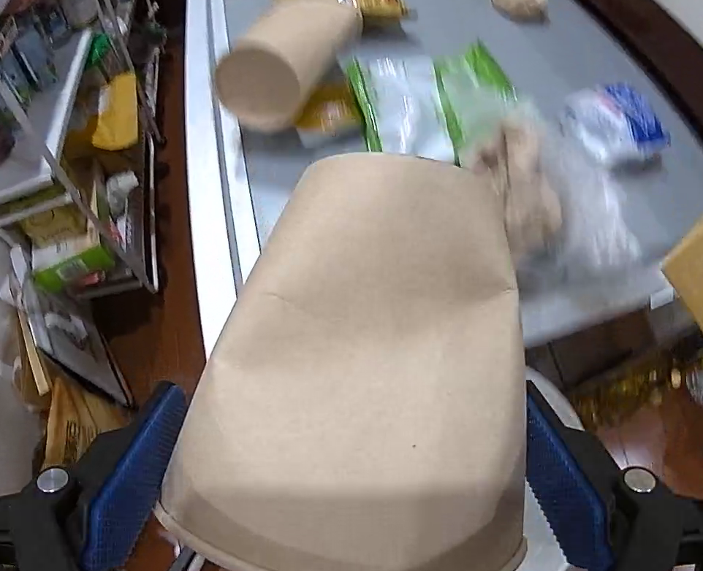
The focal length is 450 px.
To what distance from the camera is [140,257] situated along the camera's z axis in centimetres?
86.6

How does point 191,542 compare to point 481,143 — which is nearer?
point 191,542

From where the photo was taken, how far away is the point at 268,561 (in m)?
0.07

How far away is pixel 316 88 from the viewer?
251 millimetres

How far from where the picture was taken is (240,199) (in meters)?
0.24

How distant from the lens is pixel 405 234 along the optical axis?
3.34 inches

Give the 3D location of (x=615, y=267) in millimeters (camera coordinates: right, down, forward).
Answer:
(141, -9, 210)

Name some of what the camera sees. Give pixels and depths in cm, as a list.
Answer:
- grey table (443,39): 31.6 cm

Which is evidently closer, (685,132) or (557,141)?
(557,141)

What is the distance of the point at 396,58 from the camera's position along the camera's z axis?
0.993 feet

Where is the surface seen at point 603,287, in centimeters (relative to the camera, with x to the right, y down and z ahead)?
(13.5, 0.2, 21.4)

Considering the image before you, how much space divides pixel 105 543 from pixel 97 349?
2.888ft

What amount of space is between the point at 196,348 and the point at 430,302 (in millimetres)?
939

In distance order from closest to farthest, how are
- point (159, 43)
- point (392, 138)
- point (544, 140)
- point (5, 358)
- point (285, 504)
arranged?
point (285, 504)
point (544, 140)
point (392, 138)
point (5, 358)
point (159, 43)

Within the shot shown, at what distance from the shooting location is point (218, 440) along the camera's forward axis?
8.1 cm

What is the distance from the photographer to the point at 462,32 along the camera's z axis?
322mm

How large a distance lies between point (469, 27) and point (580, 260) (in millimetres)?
244

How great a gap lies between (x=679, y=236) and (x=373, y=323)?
10.33 inches
